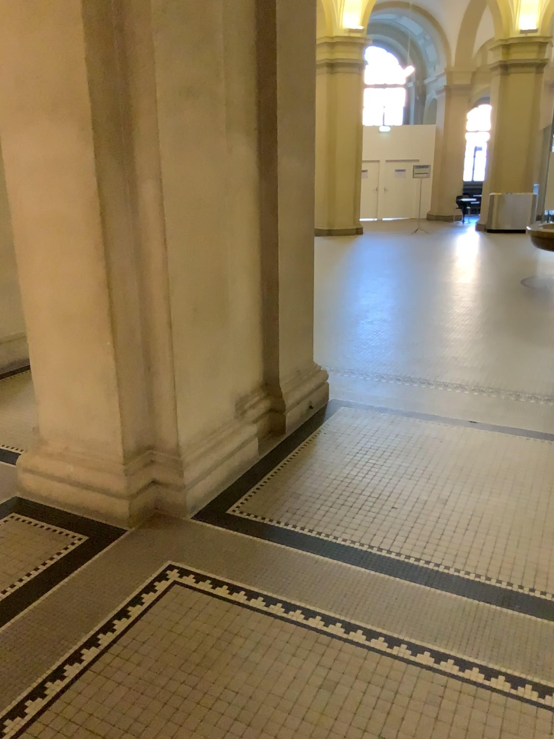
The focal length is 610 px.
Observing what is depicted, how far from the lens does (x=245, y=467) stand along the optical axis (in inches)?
131

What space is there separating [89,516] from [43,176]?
1549mm

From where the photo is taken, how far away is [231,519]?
2.84 metres

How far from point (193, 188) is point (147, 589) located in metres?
1.72

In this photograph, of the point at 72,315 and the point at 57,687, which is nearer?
the point at 57,687

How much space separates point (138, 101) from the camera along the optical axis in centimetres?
248

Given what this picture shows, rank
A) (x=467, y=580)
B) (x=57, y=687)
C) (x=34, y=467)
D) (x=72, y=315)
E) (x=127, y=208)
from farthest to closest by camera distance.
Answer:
(x=34, y=467)
(x=72, y=315)
(x=127, y=208)
(x=467, y=580)
(x=57, y=687)

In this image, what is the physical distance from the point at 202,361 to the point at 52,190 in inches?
40.5

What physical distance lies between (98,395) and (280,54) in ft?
6.86

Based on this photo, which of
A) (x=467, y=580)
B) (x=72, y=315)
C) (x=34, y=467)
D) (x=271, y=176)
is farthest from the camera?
(x=271, y=176)

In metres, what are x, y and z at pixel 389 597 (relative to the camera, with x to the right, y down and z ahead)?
(0.43, 0.89, 2.30)

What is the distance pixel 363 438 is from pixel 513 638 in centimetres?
170

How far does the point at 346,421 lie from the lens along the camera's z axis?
395cm

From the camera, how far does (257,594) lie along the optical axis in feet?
7.62

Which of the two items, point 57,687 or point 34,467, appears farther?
point 34,467

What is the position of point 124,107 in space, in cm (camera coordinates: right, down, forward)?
(-61, -103, 247)

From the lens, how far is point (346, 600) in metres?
2.29

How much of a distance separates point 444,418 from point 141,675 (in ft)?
8.56

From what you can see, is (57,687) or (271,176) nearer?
(57,687)

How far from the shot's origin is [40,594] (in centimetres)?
233

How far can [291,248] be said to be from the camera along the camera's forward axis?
12.2ft

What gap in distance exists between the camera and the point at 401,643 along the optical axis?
2080 mm

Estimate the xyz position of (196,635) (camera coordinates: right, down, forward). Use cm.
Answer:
(-28, 95, 213)
